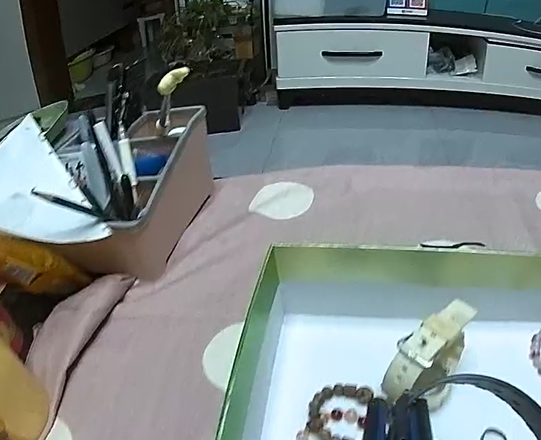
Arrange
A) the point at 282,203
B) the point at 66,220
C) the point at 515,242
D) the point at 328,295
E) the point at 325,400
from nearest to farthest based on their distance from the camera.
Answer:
the point at 325,400 < the point at 328,295 < the point at 66,220 < the point at 515,242 < the point at 282,203

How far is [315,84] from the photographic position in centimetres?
176.7

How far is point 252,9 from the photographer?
1.787m

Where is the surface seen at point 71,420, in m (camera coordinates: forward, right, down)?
(0.299, -0.163, 0.141)

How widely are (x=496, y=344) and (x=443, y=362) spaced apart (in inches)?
2.31

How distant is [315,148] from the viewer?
1.566 m

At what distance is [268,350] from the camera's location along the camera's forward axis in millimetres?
302

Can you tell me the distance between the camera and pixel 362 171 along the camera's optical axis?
0.515 meters

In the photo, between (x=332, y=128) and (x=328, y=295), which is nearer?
(x=328, y=295)

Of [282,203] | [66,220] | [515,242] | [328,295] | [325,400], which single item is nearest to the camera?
[325,400]

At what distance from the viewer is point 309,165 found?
147.0 centimetres

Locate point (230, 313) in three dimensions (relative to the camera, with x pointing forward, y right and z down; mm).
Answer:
(366, -34, 76)

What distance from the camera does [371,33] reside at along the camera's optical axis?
160.9cm

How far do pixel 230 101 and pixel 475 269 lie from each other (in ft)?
4.980

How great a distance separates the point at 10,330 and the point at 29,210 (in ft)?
0.366

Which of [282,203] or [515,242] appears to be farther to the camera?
[282,203]

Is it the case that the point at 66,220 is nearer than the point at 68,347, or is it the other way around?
the point at 68,347

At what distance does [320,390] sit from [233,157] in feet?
4.404

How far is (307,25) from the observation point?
1.627 metres

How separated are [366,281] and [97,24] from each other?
11.062 feet

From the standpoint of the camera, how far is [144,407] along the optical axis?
0.302 metres

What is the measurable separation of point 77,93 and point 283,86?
1.613 m

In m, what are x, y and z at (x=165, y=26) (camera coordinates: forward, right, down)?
(1.777, -0.491, -0.826)
